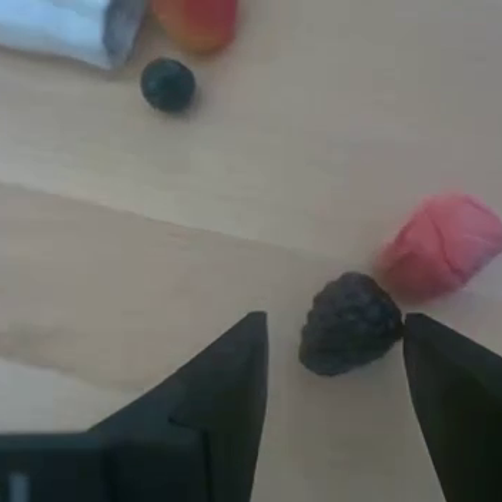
Input: Numbering the items starting from the image's right edge, which gets number 1, the dark blackberry at 352,328 or the small dark berry at 168,80?
Output: the dark blackberry
Input: To centre the small dark berry at 168,80 in the next shot, should the wrist yaw left or right?
Output: left
Input: A hand reaching in from which edge of the photo is less likely to knock the dark blackberry at 352,328, right or left?
Output: left
Input: Which of the small dark berry at 168,80 or the dark blackberry at 352,328 leaves more empty space between itself and the top of the image?
Output: the dark blackberry
